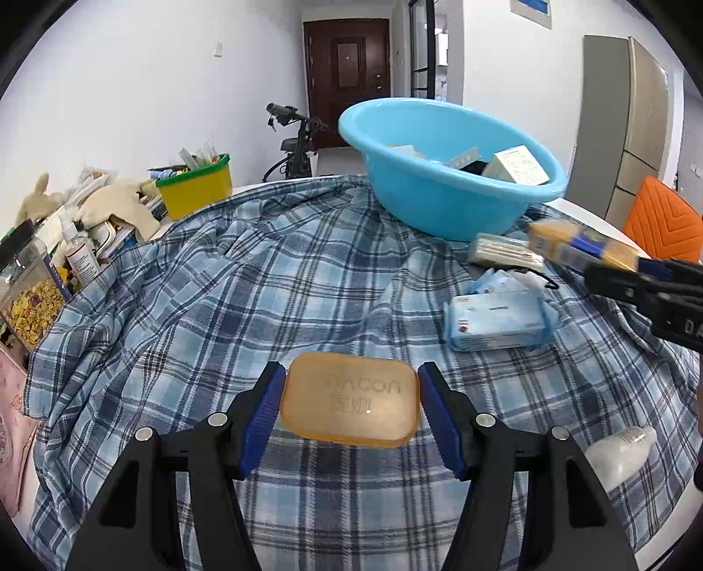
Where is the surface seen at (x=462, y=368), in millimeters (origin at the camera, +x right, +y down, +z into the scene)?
(83, 54, 184)

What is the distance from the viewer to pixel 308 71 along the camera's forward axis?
2854 mm

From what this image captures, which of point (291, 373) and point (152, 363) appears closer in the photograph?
point (291, 373)

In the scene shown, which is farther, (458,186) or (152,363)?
(458,186)

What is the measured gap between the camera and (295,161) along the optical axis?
1.017 metres

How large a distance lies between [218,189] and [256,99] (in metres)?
1.558

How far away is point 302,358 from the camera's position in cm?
12.2

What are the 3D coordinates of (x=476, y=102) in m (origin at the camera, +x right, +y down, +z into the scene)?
(0.726, -1.120, 1.136)

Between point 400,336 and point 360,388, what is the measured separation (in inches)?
4.24

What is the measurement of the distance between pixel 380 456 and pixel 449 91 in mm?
1882

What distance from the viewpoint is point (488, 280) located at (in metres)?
0.227

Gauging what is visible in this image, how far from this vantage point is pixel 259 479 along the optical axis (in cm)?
12.9

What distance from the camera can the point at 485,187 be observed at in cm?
19.7

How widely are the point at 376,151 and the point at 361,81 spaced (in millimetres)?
4064

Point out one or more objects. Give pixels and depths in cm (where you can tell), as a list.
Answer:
- plaid cloth [220,307]: 21.4 cm
- yellow bin [195,193]: 38.3 cm
- orange chair [664,219]
- blue basin [448,175]: 20.1 cm
- blue tissue pack [496,320]: 18.2 cm
- amber soap bar [350,397]: 10.9 cm

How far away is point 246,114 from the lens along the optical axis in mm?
1275

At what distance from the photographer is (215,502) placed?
42 millimetres
